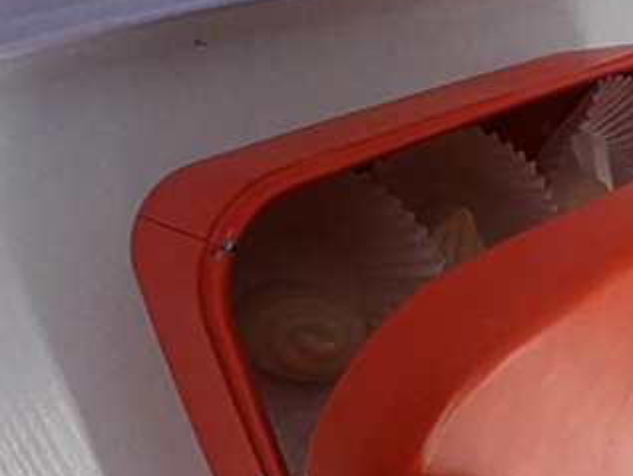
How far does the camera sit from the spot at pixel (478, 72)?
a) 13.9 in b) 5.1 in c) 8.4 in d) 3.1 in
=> c
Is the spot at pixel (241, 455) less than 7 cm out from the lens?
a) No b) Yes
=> a
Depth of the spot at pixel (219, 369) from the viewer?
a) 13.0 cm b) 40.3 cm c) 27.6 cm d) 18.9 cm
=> a
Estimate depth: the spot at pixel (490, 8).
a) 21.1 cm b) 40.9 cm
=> a
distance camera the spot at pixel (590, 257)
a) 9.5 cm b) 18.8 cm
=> a
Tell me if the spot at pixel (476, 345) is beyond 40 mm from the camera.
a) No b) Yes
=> b
